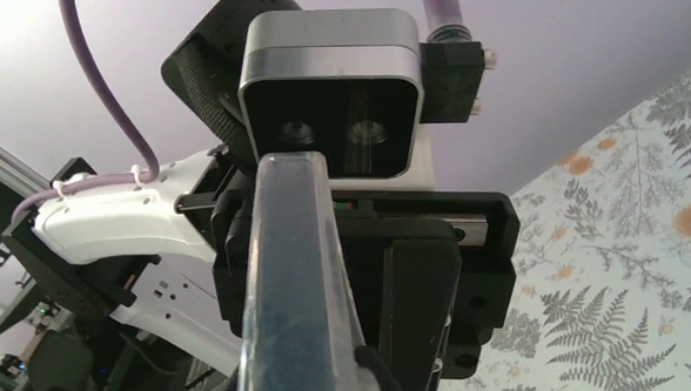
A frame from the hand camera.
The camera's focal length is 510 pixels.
What's the range from the camera to point (677, 312)? Tell me briefly. -> About 45.0 centimeters from the camera.
Find the depth of point (608, 200). Answer in a sentence. -> I'd say 58.7 centimeters.
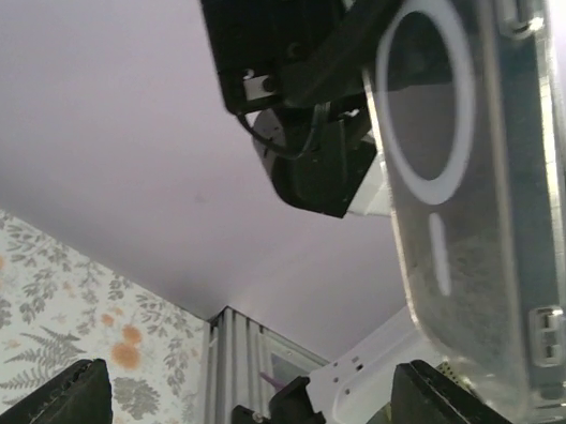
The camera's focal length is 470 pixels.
What's the range from the camera to point (105, 33)? Tell me briefly. -> About 60.5 centimeters from the camera.
Find the depth of point (356, 270). Answer in a sentence. -> I'd say 81.6 centimeters.
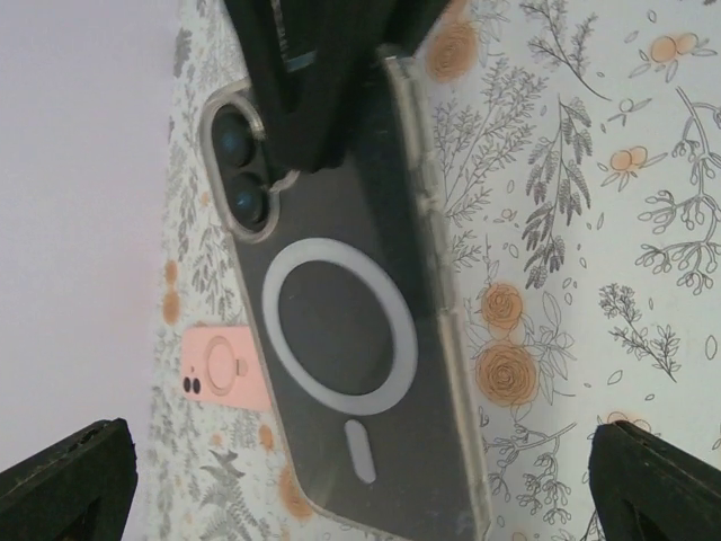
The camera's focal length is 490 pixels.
What's the range from the camera to point (389, 142)? Tell me briefly. -> About 11.7 centimeters from the camera.
Find the depth of point (423, 337). Answer in a sentence. -> I'd say 12.9 centimeters.
